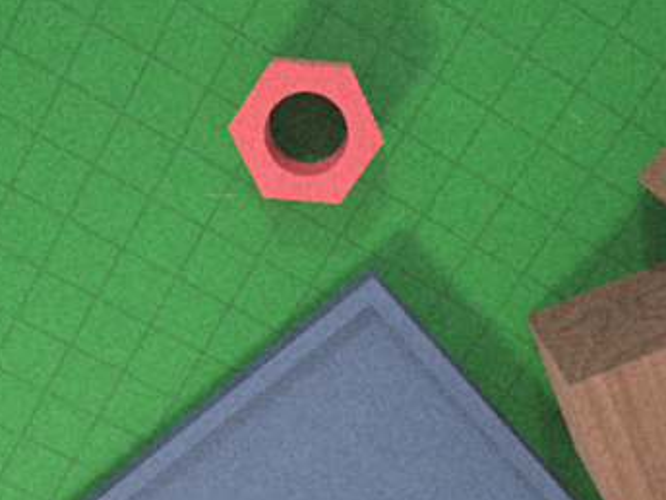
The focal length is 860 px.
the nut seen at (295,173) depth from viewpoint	8 in
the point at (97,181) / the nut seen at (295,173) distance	2 in
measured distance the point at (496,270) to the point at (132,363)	4 in
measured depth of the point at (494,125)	9 in
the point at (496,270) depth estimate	9 in
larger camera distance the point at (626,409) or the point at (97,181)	The point at (97,181)
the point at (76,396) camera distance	10 in
